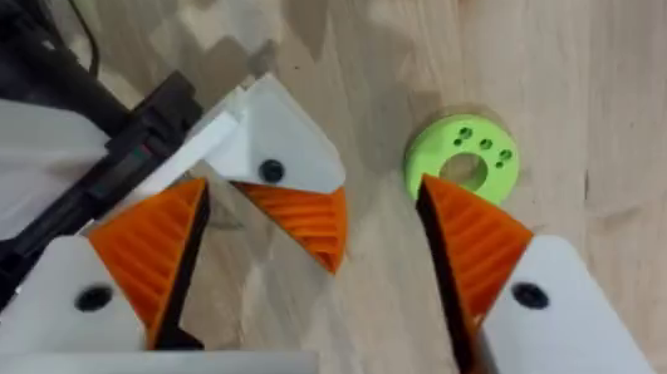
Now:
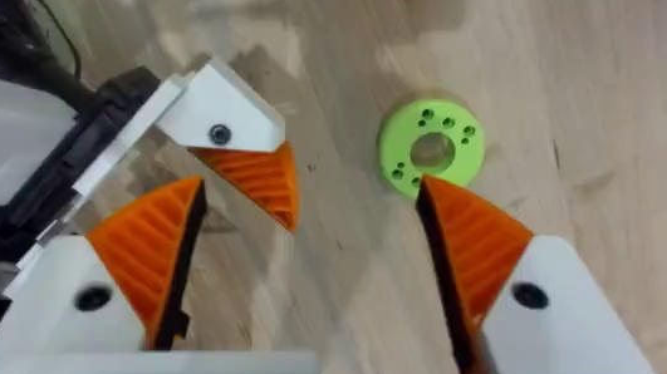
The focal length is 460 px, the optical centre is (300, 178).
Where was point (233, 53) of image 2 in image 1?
[261, 41]
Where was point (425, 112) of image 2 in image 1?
[462, 130]
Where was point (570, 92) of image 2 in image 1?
[614, 123]
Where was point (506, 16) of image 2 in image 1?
[565, 36]
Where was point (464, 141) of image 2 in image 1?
[498, 164]
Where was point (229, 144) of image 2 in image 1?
[280, 182]
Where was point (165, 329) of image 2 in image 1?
on the gripper
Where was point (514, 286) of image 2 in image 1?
on the gripper
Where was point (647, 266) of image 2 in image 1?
[651, 300]
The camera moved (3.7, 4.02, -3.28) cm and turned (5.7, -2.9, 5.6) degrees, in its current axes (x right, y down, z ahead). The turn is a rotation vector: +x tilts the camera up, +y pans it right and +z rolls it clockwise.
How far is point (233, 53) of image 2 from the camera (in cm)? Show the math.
Match in image 1: (261, 41)
Lens distortion: small
With the camera's turn undone = (261, 41) rotated by (-5.7, 2.9, -5.6) degrees = (274, 93)
Parallax in x = 274 - 233 = 41 px
Pixels from centre = 274 - 300 = -26 px
Depth = (focal length * move right - pixels from centre * move ahead) / parallax = (460 * 3.7 - (-26) * (-3.28)) / 41 = (1702 - 85.28) / 41 = 1616.72 / 41 = 39.4 cm
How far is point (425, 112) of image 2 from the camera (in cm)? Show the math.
Match in image 1: (462, 130)
Lens distortion: small
With the camera's turn undone = (462, 130) rotated by (-5.7, 2.9, -5.6) degrees = (484, 159)
Parallax in x = 484 - 425 = 59 px
Pixels from centre = 484 - 300 = 184 px
Depth = (focal length * move right - pixels from centre * move ahead) / parallax = (460 * 3.7 - 184 * (-3.28)) / 59 = (1702 - (-603.52)) / 59 = 2305.52 / 59 = 39.1 cm
